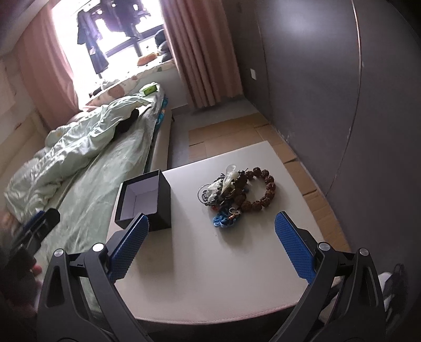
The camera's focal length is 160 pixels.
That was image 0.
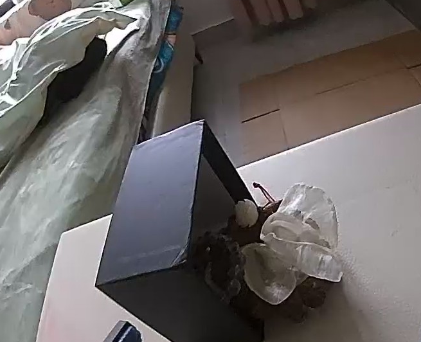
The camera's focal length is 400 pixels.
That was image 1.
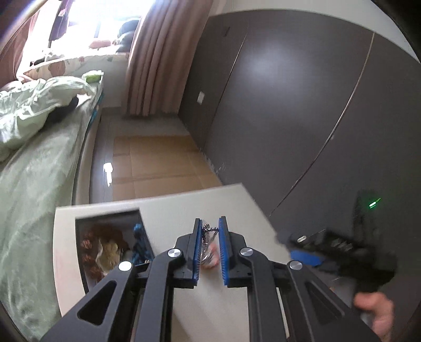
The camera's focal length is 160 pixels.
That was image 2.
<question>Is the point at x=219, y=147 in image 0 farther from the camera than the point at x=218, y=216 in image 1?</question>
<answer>yes</answer>
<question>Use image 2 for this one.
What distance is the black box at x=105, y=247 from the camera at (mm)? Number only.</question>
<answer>181</answer>
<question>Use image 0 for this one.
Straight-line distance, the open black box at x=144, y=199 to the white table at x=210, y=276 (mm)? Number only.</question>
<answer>245</answer>
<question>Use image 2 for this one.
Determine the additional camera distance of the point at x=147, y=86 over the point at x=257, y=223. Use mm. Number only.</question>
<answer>851</answer>
